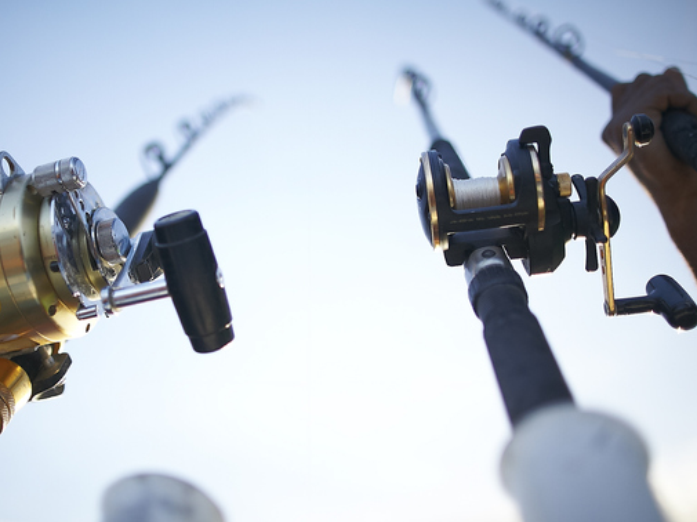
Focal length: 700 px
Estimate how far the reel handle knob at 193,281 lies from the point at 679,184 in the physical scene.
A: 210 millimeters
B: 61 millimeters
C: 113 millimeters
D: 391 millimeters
D
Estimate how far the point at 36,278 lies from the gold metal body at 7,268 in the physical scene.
15 millimeters.
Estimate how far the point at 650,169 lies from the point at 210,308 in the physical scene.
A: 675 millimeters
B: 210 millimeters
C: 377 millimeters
C
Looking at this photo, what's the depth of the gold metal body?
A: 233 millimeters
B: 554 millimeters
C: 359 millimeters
C
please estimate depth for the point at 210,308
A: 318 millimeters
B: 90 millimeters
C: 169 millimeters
A
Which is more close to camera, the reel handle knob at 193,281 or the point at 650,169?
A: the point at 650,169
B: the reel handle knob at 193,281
B
